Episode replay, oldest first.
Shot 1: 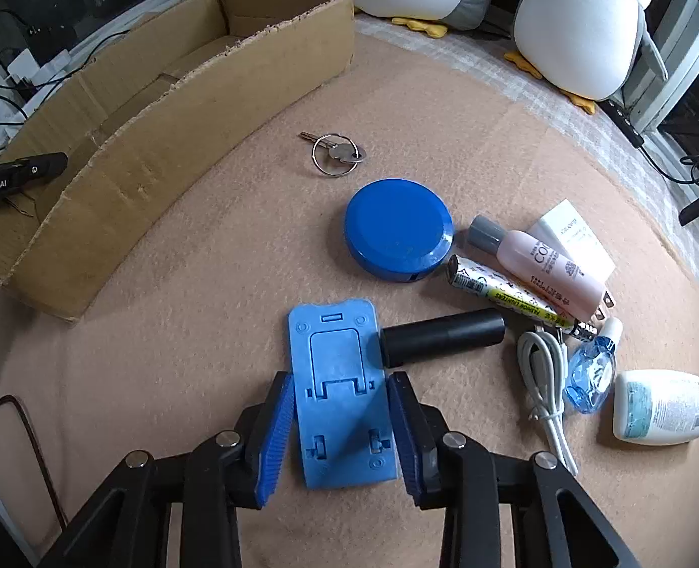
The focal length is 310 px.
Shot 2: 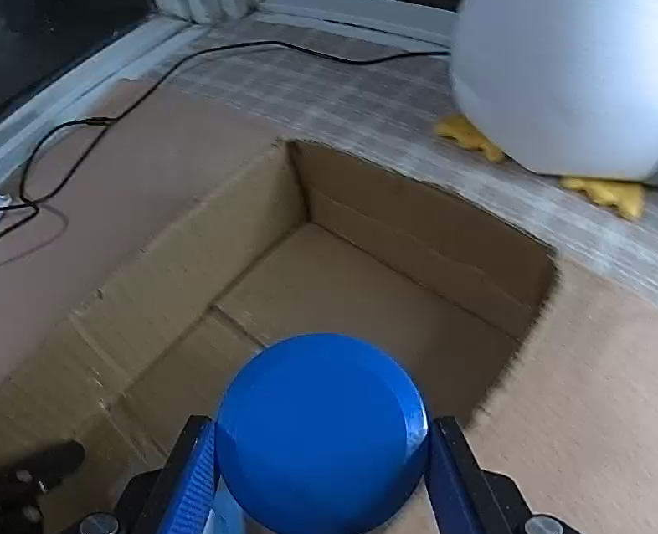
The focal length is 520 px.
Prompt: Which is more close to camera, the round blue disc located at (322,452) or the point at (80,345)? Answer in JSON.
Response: {"estimate": "round blue disc located at (322,452)"}

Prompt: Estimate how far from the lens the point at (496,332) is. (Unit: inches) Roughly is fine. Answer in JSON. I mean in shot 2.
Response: {"estimate_in": 10}

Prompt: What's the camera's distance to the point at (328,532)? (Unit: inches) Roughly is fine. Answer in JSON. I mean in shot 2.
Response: {"estimate_in": 4}

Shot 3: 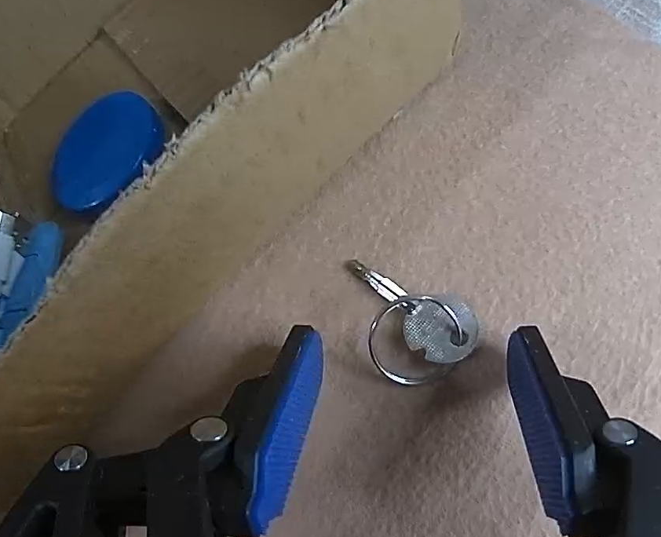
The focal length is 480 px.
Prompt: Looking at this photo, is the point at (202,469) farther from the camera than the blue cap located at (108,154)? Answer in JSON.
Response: {"estimate": false}

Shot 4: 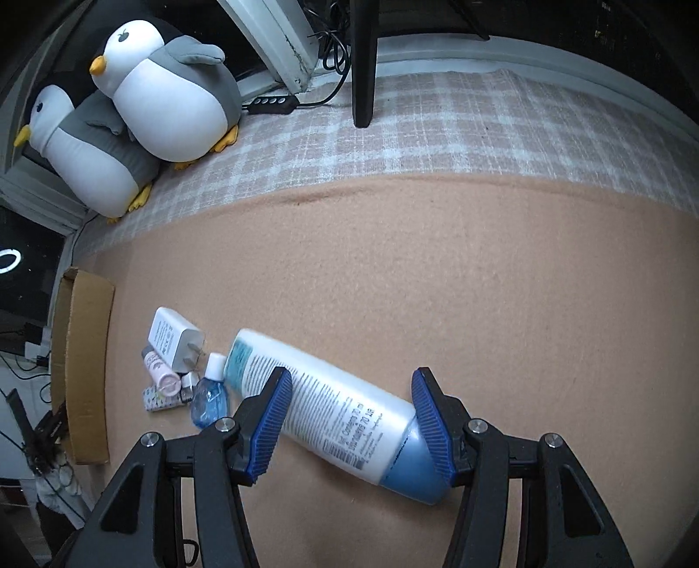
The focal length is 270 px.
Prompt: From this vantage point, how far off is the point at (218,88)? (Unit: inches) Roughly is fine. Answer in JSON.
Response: {"estimate_in": 7}

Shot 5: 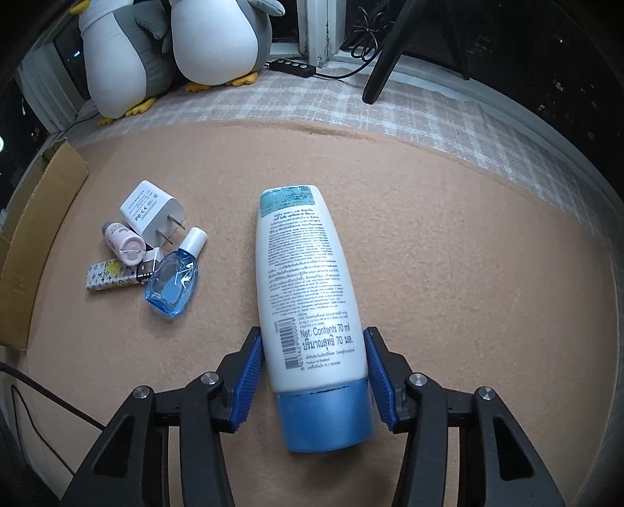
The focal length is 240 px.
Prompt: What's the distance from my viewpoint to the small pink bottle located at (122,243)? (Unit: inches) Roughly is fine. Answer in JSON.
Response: {"estimate_in": 4}

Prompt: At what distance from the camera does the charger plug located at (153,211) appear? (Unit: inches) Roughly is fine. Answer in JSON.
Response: {"estimate_in": 5}

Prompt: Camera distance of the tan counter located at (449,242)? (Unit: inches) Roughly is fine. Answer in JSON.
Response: {"estimate_in": 6}

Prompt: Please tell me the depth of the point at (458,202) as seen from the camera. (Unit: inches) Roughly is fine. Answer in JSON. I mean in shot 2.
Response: {"estimate_in": 9}

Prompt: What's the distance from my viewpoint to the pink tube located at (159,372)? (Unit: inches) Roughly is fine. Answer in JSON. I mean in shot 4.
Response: {"estimate_in": 6}

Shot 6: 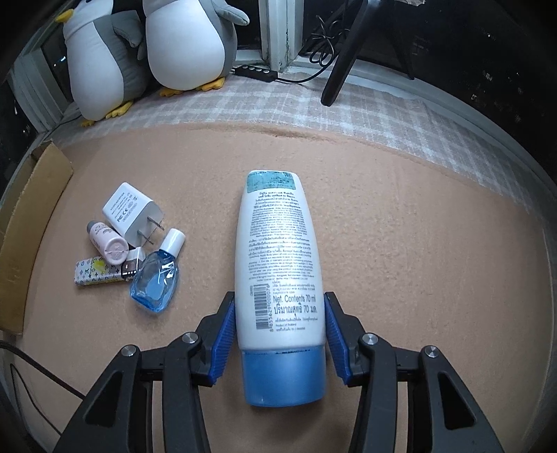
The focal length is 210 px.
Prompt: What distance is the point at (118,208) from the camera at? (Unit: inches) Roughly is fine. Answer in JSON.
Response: {"estimate_in": 5}

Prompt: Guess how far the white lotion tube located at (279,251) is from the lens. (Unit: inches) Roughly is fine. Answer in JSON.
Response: {"estimate_in": 4}

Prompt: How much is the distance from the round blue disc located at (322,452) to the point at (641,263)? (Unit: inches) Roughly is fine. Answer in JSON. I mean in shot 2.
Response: {"estimate_in": 10}

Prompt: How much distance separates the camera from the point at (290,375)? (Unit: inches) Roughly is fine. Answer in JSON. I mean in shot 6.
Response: {"estimate_in": 3}

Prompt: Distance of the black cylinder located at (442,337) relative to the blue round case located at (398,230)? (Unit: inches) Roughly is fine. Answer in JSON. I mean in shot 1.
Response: {"estimate_in": 2}

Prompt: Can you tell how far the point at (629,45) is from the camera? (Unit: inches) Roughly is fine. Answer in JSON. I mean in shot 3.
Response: {"estimate_in": 6}

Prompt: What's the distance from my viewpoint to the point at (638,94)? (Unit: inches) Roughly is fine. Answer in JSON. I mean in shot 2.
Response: {"estimate_in": 9}

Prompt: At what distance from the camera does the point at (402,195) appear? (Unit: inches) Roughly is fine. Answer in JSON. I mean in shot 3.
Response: {"estimate_in": 6}

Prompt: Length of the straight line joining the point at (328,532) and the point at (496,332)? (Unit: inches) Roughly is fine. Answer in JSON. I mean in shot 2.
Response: {"estimate_in": 7}

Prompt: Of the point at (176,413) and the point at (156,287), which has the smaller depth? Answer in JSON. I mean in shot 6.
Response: {"estimate": "point at (176,413)"}

